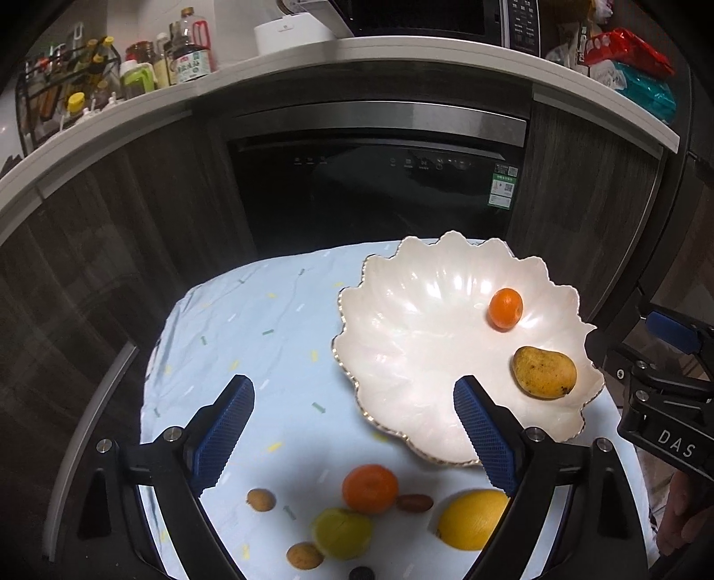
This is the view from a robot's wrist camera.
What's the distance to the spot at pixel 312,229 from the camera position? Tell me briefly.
The depth is 0.607 m.
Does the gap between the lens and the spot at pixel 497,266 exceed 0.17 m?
yes
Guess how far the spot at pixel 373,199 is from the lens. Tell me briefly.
The camera is 0.509 m from the spot at pixel 373,199.
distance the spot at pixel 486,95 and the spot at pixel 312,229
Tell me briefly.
Around 0.458 m.
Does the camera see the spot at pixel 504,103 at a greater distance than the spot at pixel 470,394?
yes
